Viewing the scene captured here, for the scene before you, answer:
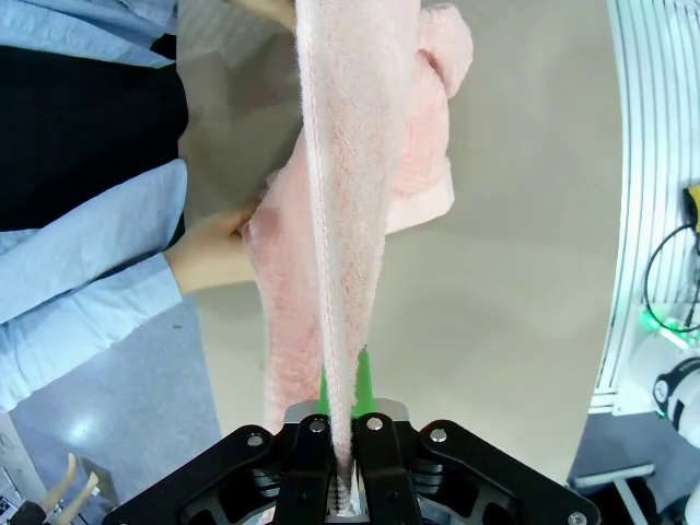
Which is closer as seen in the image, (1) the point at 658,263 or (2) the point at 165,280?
(2) the point at 165,280

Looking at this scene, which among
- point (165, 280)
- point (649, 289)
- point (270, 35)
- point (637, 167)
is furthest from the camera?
point (649, 289)

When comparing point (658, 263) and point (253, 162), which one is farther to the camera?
point (658, 263)

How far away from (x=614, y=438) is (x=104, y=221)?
2166mm

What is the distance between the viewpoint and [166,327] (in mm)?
1628

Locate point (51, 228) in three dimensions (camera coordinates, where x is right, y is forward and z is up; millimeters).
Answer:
(-293, 313, 40)

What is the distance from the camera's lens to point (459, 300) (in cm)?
49.7

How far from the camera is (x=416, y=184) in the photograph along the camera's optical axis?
1.366 feet

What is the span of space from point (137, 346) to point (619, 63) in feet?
6.644

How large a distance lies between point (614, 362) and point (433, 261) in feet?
1.539

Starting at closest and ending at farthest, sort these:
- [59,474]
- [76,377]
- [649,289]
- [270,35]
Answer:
[270,35]
[649,289]
[76,377]
[59,474]

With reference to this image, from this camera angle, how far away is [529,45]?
0.401m

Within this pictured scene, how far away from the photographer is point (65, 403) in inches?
76.22

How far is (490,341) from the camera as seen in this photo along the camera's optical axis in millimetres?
505

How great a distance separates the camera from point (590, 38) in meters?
0.382

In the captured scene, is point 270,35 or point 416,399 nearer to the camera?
point 270,35

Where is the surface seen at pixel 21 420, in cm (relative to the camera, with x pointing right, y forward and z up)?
(-252.3, 213.2, -117.1)

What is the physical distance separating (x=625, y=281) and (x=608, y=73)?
377 mm

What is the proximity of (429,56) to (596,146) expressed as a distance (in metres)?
0.246

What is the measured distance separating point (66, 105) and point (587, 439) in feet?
7.101

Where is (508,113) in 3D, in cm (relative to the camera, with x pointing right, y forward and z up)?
(19.2, 42.9, 18.8)

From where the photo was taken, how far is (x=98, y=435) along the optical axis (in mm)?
1942

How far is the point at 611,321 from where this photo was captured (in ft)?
2.025
